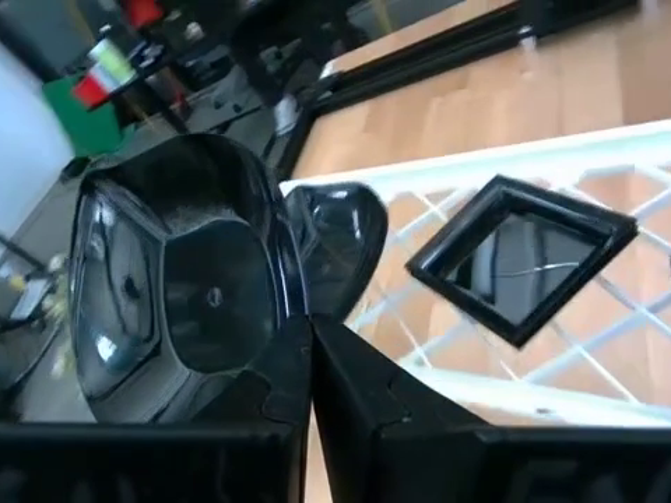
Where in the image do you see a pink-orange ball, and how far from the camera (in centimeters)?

I'd need a view that shows the pink-orange ball, and this one doesn't.

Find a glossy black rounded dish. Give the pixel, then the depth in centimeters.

(x=179, y=302), 14.7 centimeters

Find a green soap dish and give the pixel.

I can't answer that: there isn't a green soap dish in the photo.

